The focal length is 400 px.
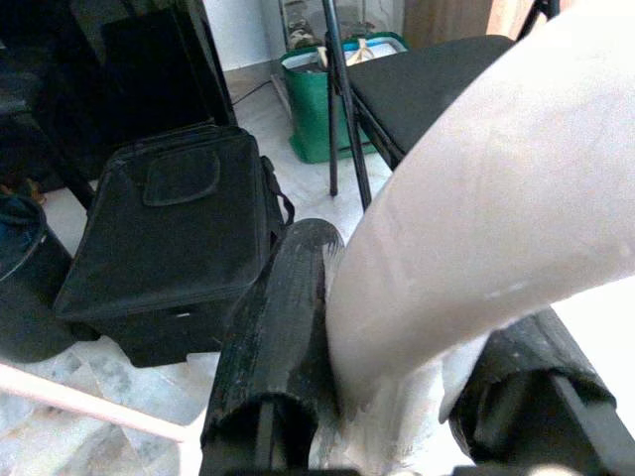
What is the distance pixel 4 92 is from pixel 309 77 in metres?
0.638

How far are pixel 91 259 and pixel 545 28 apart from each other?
837mm

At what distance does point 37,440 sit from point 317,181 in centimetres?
87.1

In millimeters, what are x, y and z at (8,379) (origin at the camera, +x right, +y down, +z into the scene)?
(-242, 115, 310)

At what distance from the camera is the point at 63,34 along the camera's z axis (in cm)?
90.4

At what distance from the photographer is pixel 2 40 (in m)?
0.855

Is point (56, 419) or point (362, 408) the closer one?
point (362, 408)

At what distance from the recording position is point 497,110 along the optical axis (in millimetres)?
62

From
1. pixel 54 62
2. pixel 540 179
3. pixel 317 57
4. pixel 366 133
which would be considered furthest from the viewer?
pixel 317 57

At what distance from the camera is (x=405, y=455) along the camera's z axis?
0.066 metres

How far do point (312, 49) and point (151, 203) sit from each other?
0.670 metres

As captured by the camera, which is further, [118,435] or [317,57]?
[317,57]

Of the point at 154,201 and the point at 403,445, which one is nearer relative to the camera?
the point at 403,445

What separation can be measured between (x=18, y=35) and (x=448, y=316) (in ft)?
3.710

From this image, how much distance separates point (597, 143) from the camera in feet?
0.165

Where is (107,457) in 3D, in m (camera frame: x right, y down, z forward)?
(-0.403, 0.432, 0.758)

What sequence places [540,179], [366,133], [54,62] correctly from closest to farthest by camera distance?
1. [540,179]
2. [366,133]
3. [54,62]

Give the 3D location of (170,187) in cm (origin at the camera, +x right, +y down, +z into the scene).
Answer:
(-32.3, -9.5, 86.9)

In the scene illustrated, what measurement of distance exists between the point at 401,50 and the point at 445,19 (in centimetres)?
22.3

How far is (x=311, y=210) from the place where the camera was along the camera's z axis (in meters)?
1.091

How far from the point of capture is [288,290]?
65 mm

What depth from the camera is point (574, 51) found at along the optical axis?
0.058 meters

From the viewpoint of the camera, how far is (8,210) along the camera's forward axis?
32.84 inches
